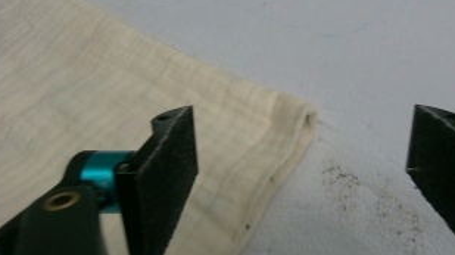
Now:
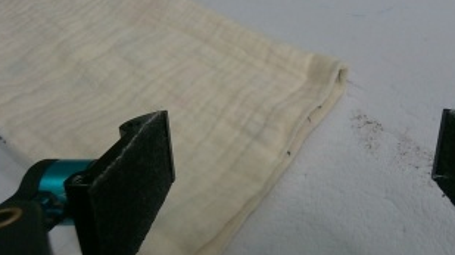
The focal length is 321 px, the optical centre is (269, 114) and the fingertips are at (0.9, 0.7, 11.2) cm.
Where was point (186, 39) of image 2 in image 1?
[131, 80]
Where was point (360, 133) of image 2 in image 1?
[332, 190]
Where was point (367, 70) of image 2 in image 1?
[340, 105]
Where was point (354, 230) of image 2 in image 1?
out of view
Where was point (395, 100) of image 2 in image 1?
[373, 144]
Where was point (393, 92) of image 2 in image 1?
[371, 132]
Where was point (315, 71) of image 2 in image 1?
[279, 115]
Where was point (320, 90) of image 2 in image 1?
[283, 144]
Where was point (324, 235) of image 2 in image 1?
out of view
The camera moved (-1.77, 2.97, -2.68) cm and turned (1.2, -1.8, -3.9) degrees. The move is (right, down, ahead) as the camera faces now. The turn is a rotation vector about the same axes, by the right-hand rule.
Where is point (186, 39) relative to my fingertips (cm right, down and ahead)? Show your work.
Same point in image 1: (131, 80)
Lens distortion: small
Without the rotation = (131, 80) rotated by (-1.2, 1.8, 3.9) degrees = (145, 78)
Shift in x = 145 - 186 = -41 px
Pixels from centre = 145 - 269 = -124 px
Depth = (focal length * move right - pixels from centre * move ahead) / shift = (321 * (-1.77) - (-124) * (-2.68)) / (-41) = (-568.17 - 332.32) / (-41) = -900.49 / (-41) = 22.0 cm
Right of the camera = (x - centre x) * depth / focal length = (186 - 269) * 22.0 / 321 = -5.7 cm
Down from the camera = (y - centre y) * depth / focal length = (39 - 114) * 22.0 / 321 = -5.1 cm
From the fingertips = (right, down, depth) - fingertips = (-5.7, -5.1, 22.0) - (0.9, 0.7, 11.2) = (-6.6, -5.8, 10.8) cm
Between the fingers? no
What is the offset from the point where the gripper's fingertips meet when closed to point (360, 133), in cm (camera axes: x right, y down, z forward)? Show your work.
Same point in image 1: (332, 190)
Lens distortion: small
Without the rotation = (332, 190) rotated by (-1.2, 1.8, 3.9) degrees = (337, 202)
Shift in y = 202 - 133 = 69 px
Pixels from centre = 202 - 114 = 88 px
Depth = (focal length * move down - pixels from centre * move ahead) / shift = (321 * 2.97 - 88 * (-2.68)) / 69 = (953.37 - (-235.84)) / 69 = 1189.21 / 69 = 17.2 cm
Right of the camera = (x - centre x) * depth / focal length = (360 - 269) * 17.2 / 321 = 4.9 cm
Down from the camera = (y - centre y) * depth / focal length = (133 - 114) * 17.2 / 321 = 1.0 cm
From the fingertips = (right, down, depth) - fingertips = (4.9, 1.0, 17.2) - (0.9, 0.7, 11.2) = (4.0, 0.3, 6.0) cm
Between the fingers? no
